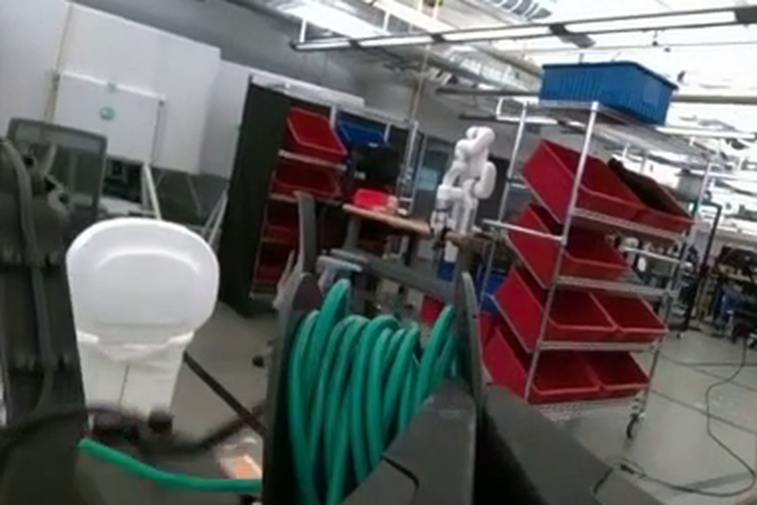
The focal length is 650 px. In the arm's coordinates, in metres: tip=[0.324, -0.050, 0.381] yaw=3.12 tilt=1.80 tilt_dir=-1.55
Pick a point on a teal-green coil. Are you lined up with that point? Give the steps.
Teal-green coil: pixel (353, 393)
Going straight down, the gripper lands at: (478, 408)
Offset right in the image ≈ -0.021 m
Offset up in the image ≈ -0.002 m
Image right, in the arm's axes = (cos(yaw), sin(yaw)) = (cos(3.12), sin(3.12)) = (-1.000, 0.022)
Image up, in the arm's axes = (-sin(yaw), cos(yaw)) = (-0.022, -1.000)
Move = offset right * image right + offset up * image up = -0.021 * (-1.000, 0.022) + (-0.002) * (-0.022, -1.000) = (0.021, 0.002) m
New position = tip + move = (0.324, -0.050) + (0.021, 0.002) = (0.345, -0.048) m
Length of the move = sqrt(0.021^2 + 0.002^2) = 0.021 m
Lined up (within 0.02 m)? 0.021 >= 0.02, so no
